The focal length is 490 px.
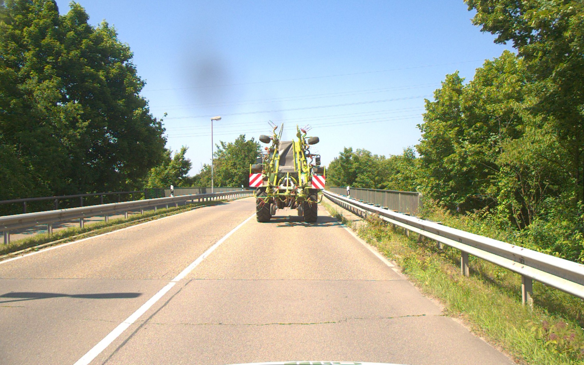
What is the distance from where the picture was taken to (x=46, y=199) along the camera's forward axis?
21.8 m

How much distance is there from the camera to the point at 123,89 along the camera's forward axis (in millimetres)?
29116

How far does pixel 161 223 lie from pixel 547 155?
40.6 feet

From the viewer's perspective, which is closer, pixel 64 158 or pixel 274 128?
pixel 274 128

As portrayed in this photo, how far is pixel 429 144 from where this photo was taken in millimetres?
17909

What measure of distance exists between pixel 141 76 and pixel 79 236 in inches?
843

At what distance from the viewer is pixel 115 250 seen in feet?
33.5

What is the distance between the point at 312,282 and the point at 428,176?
11902mm

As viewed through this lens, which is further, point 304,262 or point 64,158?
point 64,158

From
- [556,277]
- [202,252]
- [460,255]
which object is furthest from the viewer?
[202,252]

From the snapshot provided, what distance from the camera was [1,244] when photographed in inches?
448

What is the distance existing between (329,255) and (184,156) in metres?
44.6

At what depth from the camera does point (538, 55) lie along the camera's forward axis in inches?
379

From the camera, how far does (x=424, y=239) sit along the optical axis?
10.4 m

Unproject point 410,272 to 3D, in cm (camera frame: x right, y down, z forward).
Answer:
(182, 142, 785)

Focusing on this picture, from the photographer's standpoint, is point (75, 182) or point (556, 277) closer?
point (556, 277)

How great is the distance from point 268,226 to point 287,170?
1878mm

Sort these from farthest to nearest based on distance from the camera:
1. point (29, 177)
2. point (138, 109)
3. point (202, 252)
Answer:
point (138, 109) → point (29, 177) → point (202, 252)

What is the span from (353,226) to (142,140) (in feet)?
63.7

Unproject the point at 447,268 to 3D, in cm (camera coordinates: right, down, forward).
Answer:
(240, 135, 783)

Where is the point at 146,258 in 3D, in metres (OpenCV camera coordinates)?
(-2.84, 1.43, 9.29)

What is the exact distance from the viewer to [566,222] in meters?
12.8

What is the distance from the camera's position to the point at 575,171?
13476 mm
